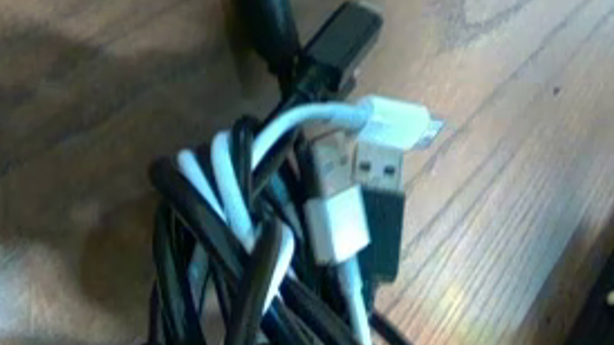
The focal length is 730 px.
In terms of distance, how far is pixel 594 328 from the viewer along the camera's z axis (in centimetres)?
34.1

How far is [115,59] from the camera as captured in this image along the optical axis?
129 mm

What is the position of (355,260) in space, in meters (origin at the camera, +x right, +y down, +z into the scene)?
(0.008, 0.016, 0.136)

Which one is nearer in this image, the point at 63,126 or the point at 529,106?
the point at 63,126

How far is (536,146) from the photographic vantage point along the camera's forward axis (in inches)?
11.48

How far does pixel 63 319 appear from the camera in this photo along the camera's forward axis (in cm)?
12.8

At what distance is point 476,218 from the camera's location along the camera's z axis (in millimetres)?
256

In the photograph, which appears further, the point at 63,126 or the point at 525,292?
the point at 525,292

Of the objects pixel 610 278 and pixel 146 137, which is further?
pixel 610 278

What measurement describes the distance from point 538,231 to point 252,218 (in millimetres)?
217

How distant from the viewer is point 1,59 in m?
0.111

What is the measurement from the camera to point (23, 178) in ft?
0.384

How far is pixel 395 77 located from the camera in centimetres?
20.6

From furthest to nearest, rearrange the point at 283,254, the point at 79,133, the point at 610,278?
the point at 610,278
the point at 79,133
the point at 283,254

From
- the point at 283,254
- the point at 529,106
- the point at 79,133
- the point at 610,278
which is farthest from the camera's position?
the point at 610,278

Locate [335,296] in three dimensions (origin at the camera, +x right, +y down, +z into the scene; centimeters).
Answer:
(0.4, 2.2, 13.1)

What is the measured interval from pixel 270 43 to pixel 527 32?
0.149 metres

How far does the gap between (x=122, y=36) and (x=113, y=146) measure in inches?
0.80

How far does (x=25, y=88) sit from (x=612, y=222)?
1.079 feet

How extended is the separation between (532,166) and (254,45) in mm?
166

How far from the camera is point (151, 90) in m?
0.136

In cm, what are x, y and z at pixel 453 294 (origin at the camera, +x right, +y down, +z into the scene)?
(4.7, 4.0, 25.0)
